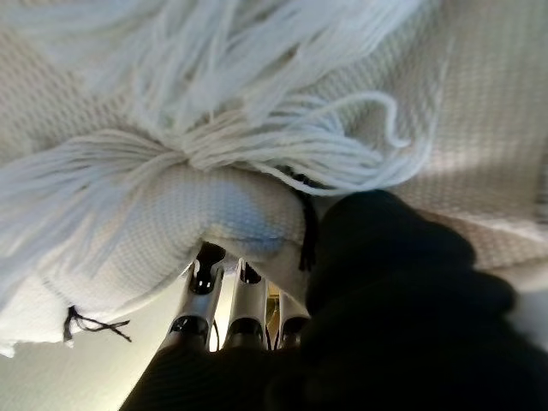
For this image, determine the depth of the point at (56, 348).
Around 663 millimetres

